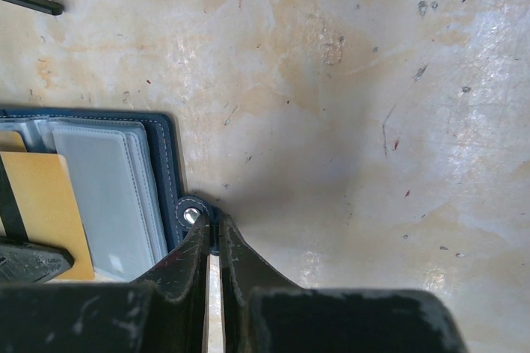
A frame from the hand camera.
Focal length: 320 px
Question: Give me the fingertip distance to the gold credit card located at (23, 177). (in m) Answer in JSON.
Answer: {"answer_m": 0.111}

